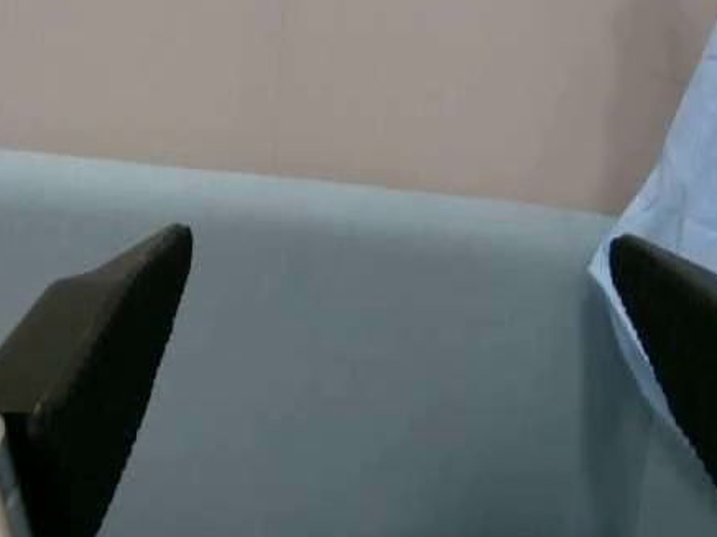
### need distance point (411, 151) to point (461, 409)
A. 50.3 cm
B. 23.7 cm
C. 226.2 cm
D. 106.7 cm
A

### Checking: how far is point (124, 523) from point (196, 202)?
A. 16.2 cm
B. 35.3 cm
A

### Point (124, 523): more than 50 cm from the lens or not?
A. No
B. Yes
A

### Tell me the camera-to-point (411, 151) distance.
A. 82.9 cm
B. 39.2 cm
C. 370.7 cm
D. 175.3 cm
A

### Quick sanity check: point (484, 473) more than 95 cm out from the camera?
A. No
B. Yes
A

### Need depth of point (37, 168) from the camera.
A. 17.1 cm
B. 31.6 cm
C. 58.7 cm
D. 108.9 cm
B

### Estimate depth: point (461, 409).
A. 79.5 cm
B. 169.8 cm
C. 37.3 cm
C

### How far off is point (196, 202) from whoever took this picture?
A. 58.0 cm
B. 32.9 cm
B

